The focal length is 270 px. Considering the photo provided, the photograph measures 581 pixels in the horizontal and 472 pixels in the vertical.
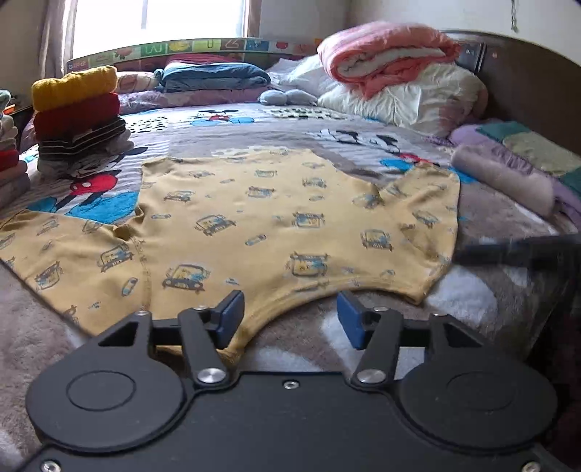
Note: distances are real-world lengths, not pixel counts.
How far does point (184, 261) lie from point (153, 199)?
111 mm

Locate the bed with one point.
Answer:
(508, 290)

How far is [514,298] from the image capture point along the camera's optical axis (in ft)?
0.61

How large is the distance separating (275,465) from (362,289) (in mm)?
162

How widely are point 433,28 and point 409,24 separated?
11.0 cm

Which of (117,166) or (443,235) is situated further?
(117,166)

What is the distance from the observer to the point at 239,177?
13.20 inches

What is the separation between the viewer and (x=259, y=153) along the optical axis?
420 millimetres

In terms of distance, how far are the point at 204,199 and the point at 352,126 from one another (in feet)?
1.89

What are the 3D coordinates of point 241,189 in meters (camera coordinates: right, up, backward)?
(-0.058, 0.051, -0.301)

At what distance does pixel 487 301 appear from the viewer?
181mm

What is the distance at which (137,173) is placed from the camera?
1.122 feet

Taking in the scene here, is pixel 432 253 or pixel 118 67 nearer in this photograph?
pixel 432 253

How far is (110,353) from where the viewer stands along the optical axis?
0.06 m

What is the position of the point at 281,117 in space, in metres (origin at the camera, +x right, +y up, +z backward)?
(-0.035, 0.345, -0.752)

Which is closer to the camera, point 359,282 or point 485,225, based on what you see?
point 359,282

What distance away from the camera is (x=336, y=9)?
58.46 inches

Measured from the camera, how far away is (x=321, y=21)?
4.955ft
